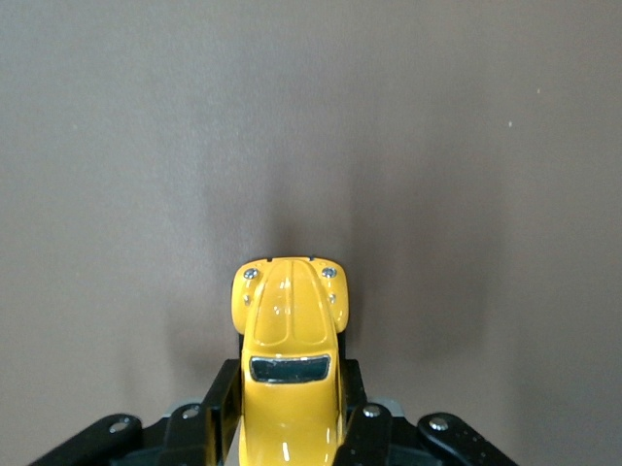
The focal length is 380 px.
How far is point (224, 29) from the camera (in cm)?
15.5
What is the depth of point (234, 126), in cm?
15.9
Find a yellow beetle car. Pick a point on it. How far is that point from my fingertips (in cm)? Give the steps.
Where the fingertips would meet: at (290, 379), depth ≈ 16.4 cm
Yellow beetle car: at (288, 300), depth ≈ 13.8 cm
Ahead = object depth - fingertip depth = 13.8 - 16.4 = -2.6 cm
Right of the fingertips ≈ 0.1 cm
Down from the fingertips ≈ -3.9 cm
Straight-line distance = √(ahead² + right² + down²) = √((-2.6)² + 0.1² + (-3.9)²) = 4.7 cm
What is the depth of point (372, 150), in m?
0.162
